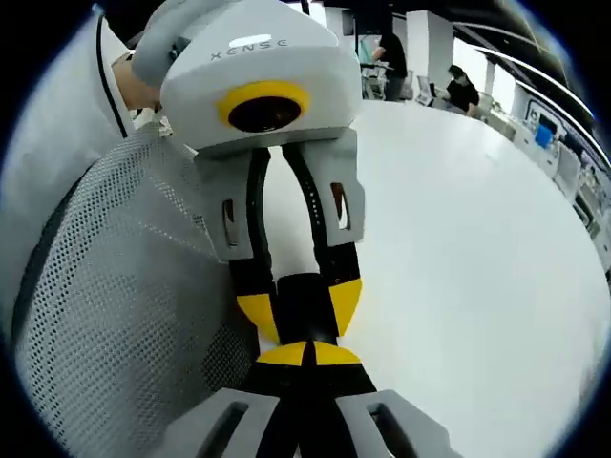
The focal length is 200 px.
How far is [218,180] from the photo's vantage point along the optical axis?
96 millimetres

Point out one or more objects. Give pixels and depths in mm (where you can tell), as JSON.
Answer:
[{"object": "sleeve", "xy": [57, 114]}, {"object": "remote control", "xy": [305, 296], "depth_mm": 148}]

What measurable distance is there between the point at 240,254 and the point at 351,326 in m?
0.10

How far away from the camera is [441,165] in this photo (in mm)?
284

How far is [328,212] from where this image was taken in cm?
10.8

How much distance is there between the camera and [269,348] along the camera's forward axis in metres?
0.14

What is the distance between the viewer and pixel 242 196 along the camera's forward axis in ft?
0.34

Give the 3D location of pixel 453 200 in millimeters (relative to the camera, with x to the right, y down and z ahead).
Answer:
(208, -62, 225)

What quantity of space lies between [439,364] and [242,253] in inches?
6.68

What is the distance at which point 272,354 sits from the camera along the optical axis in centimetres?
8.7

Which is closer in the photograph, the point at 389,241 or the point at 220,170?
the point at 220,170

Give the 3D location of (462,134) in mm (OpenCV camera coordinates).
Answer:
(481, -341, 412)

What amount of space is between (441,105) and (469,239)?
8.203 feet

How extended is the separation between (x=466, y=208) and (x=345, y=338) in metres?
0.24

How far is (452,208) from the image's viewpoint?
8.50 inches

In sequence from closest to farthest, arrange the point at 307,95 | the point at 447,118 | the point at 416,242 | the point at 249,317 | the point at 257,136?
the point at 307,95
the point at 257,136
the point at 249,317
the point at 416,242
the point at 447,118

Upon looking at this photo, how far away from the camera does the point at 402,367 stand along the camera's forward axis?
0.390 feet

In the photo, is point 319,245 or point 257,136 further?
point 319,245
